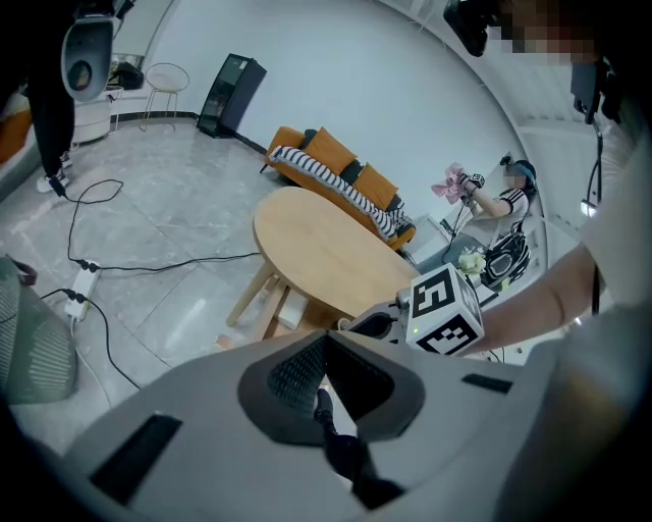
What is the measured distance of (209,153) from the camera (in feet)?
3.717

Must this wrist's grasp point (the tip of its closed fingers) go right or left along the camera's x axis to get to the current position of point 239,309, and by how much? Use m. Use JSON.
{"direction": "left", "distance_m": 0.283}

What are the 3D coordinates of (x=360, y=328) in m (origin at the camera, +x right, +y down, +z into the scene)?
(0.057, 0.113, 0.228)

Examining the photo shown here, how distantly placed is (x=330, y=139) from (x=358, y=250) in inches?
64.53

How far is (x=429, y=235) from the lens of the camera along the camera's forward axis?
5.720ft

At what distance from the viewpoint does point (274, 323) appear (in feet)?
0.975

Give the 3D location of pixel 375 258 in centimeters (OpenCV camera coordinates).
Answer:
(18.8, 0.3, 54.7)

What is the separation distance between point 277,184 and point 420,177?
179.6cm

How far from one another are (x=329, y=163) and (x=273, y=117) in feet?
3.380

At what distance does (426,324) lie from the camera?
124 millimetres

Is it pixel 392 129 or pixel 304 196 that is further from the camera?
pixel 392 129

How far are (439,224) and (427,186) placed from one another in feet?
1.811

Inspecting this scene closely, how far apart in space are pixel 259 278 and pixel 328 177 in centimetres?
128.5

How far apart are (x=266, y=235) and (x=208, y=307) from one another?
0.464 metres

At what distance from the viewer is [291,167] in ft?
4.256

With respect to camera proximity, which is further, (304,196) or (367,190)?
(367,190)

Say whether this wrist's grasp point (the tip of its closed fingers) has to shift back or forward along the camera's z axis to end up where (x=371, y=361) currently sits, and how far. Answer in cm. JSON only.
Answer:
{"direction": "back", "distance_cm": 4.1}

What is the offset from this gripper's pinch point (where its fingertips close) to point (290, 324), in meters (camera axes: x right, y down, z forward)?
(-0.077, 0.087, 0.192)

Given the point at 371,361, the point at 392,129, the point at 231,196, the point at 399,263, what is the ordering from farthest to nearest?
the point at 392,129 → the point at 231,196 → the point at 399,263 → the point at 371,361

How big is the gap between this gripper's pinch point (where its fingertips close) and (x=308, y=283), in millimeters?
180

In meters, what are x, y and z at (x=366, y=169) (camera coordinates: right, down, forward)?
(0.499, -1.040, 1.644)

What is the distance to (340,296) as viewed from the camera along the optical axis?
0.316m

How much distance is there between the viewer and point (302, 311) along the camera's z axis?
0.332 m

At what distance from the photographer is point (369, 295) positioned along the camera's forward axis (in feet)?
1.246

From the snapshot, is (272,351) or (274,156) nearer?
(272,351)

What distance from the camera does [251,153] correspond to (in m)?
1.653

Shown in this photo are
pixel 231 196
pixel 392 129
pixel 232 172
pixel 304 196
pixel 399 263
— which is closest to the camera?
pixel 304 196
